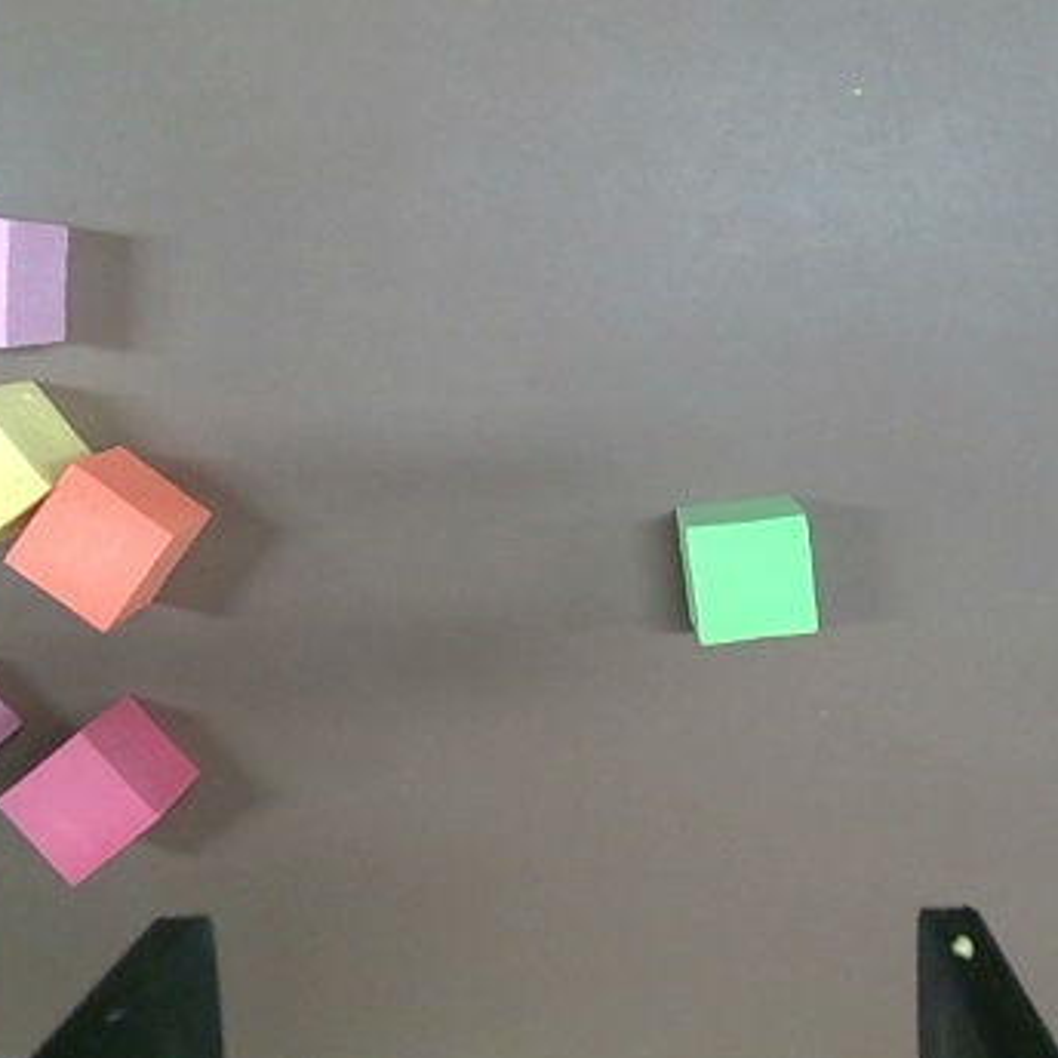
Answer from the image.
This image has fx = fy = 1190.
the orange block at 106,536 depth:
23 in.
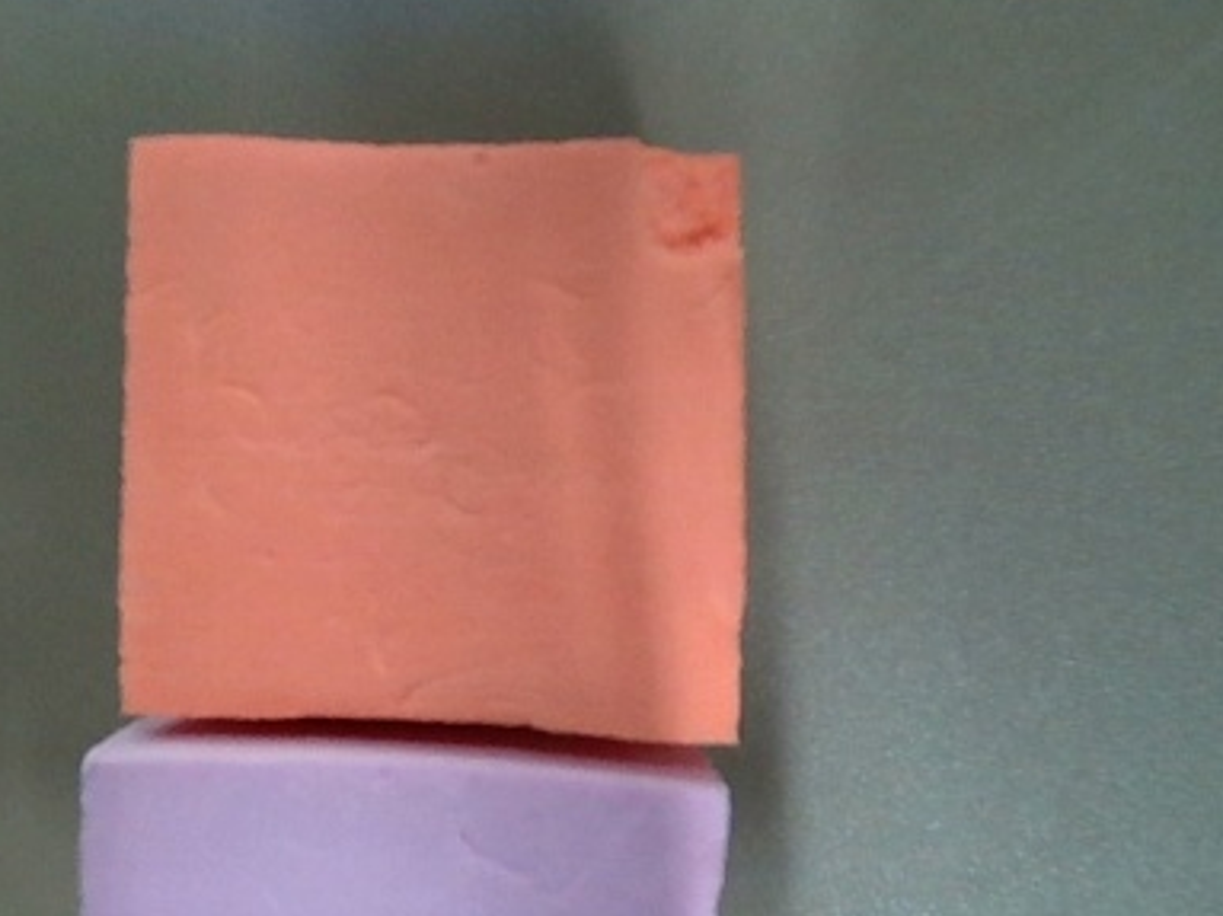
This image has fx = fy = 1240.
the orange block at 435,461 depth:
5 in.
